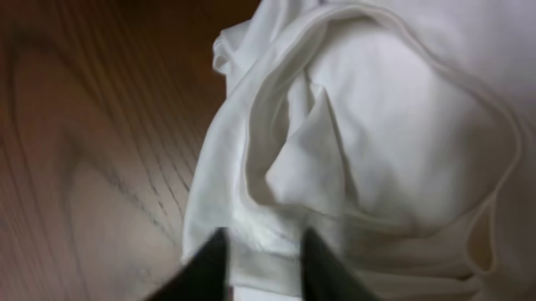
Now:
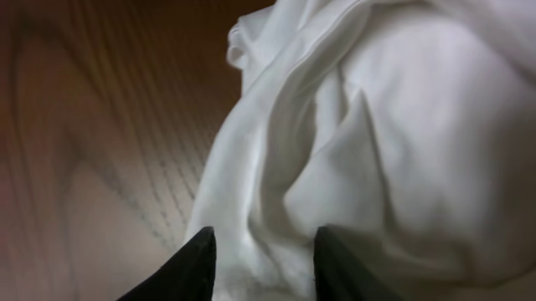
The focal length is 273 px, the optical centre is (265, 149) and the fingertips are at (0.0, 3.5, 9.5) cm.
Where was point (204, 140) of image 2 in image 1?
[194, 136]
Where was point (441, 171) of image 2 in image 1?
[389, 150]
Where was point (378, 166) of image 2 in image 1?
[340, 149]
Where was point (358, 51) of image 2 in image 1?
[320, 57]
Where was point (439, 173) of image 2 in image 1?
[388, 151]
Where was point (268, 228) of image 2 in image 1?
[253, 203]
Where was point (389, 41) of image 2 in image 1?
[343, 49]
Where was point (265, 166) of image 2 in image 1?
[248, 155]
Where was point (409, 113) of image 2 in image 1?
[362, 105]
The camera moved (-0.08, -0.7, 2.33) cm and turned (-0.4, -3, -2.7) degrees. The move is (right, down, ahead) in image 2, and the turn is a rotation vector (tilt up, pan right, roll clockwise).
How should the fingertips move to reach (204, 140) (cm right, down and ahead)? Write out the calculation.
In image 1: (194, 136)
Lens distortion: small
With the camera's turn undone = (194, 136) rotated by (0.4, 3, 2.7) degrees = (210, 131)
Shift in y = 131 - 140 = -9 px, too small to triangulate
Depth ≈ 16.7 cm
Right of the camera = (x - centre x) · depth / focal length = (204 - 265) · 16.7 / 273 = -3.7 cm
Down from the camera = (y - centre y) · depth / focal length = (140 - 149) · 16.7 / 273 = -0.6 cm
From the fingertips = (right, down, depth) - fingertips = (-3.7, -0.6, 16.7) - (0.0, 3.5, 9.5) = (-3.7, -4.1, 7.2) cm
Between the fingers? no
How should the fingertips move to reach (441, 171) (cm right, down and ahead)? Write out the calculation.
In image 1: (389, 150)
Lens distortion: small
With the camera's turn undone = (389, 150) rotated by (0.4, 3, 2.7) degrees = (407, 154)
Shift in x = 407 - 441 = -34 px
Pixels from centre = 407 - 265 = 142 px
Depth = (focal length · move right - pixels from centre · move ahead) / shift = (273 · (-0.08) - 142 · 2.33) / (-34) = (-21.84 - 330.86) / (-34) = -352.7 / (-34) = 10.4 cm
Right of the camera = (x - centre x) · depth / focal length = (441 - 265) · 10.4 / 273 = 6.7 cm
Down from the camera = (y - centre y) · depth / focal length = (171 - 149) · 10.4 / 273 = 0.8 cm
From the fingertips = (right, down, depth) - fingertips = (6.7, 0.8, 10.4) - (0.0, 3.5, 9.5) = (6.7, -2.7, 0.9) cm
Between the fingers? no
